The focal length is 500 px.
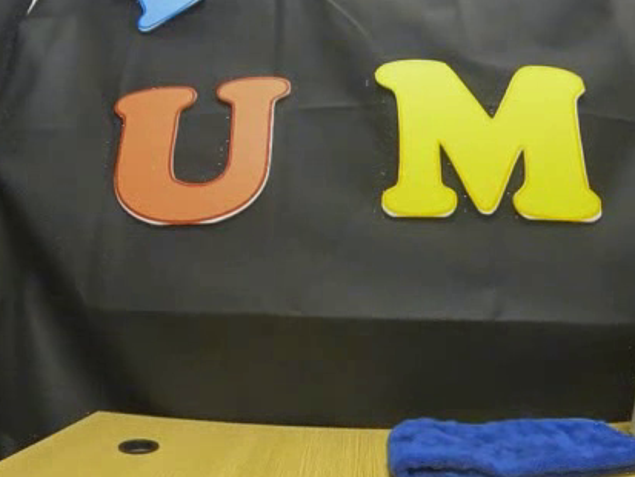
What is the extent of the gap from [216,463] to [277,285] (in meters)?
0.290

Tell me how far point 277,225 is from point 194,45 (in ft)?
1.412

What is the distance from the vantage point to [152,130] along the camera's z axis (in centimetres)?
78.1

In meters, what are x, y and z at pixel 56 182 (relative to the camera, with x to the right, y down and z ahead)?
(-0.440, -0.129, 0.759)

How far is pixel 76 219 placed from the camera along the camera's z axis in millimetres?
744

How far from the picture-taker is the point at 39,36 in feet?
2.766

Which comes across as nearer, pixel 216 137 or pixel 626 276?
pixel 626 276

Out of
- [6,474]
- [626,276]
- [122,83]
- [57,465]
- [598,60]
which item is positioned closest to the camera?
[6,474]

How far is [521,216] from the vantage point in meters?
0.664

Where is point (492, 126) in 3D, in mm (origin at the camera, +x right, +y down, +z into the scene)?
(262, -199, 695)

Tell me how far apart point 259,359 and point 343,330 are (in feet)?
0.422

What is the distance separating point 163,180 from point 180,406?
15.79 inches

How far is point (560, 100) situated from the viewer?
0.691 m

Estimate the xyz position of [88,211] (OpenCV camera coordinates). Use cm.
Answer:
(-37.1, -6.3, 74.7)

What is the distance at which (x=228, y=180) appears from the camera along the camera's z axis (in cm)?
73.8

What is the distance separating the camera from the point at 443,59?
0.730 m

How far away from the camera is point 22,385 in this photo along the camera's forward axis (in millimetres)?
707

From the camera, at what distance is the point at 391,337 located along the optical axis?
0.644 metres

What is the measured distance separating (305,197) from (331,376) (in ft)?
0.954

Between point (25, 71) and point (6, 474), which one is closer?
point (6, 474)

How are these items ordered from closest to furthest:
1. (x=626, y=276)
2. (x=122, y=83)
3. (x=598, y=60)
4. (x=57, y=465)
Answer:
(x=57, y=465)
(x=626, y=276)
(x=598, y=60)
(x=122, y=83)

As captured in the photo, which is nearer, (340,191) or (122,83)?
(340,191)

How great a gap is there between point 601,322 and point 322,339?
1.347 feet
